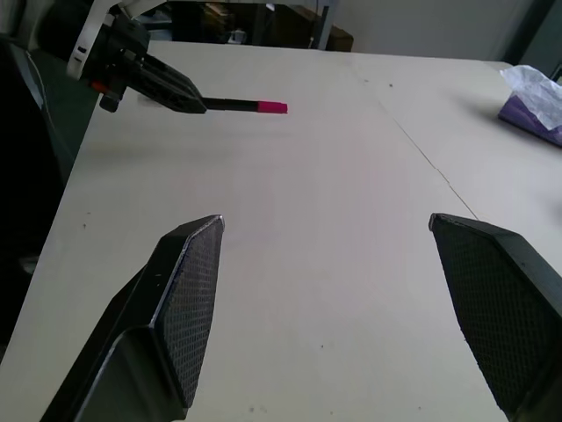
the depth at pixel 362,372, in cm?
20.8 centimetres.

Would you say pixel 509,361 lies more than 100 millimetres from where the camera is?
No.

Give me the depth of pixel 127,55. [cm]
27.5 centimetres.

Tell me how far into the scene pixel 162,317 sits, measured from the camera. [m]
0.061 metres.

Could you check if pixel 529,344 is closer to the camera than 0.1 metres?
Yes.

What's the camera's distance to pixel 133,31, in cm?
27.7 centimetres.

